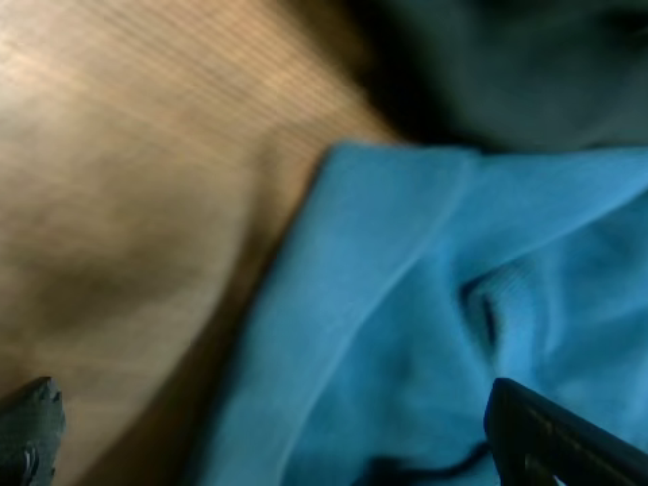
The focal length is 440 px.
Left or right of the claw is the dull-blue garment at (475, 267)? right
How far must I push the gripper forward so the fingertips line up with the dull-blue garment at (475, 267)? 4.7 cm
